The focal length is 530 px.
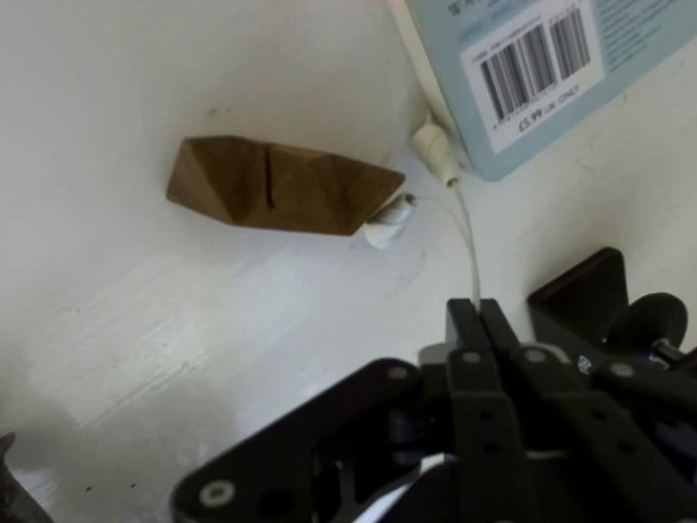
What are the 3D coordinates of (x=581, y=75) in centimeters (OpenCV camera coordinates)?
(8.2, -6.5, 18.2)

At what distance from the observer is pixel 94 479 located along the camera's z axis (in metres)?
0.177

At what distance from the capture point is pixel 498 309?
0.153m

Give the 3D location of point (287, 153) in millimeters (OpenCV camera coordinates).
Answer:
(-16, -29, 146)

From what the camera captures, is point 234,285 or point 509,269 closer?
point 234,285

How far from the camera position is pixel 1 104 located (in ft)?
0.425

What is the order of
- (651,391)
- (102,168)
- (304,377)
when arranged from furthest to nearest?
1. (304,377)
2. (102,168)
3. (651,391)

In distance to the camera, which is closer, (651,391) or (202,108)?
(651,391)

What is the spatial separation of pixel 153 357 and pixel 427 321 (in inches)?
3.96

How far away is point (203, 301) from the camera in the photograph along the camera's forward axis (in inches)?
6.64

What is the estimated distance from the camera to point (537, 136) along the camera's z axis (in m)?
0.185

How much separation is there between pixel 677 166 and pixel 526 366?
0.568ft

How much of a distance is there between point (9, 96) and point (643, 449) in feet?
0.500

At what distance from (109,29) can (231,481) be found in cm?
10.9

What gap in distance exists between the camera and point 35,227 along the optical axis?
0.143 meters

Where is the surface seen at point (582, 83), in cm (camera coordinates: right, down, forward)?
(8.2, -6.3, 18.3)

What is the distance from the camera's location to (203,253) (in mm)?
163

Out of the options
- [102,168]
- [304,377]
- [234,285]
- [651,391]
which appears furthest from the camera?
[304,377]

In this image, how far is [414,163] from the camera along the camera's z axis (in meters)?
0.180

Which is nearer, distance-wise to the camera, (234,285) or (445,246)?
(234,285)

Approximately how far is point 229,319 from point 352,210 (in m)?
0.055

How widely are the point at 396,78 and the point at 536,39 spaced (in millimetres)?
48

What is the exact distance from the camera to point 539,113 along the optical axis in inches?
7.13
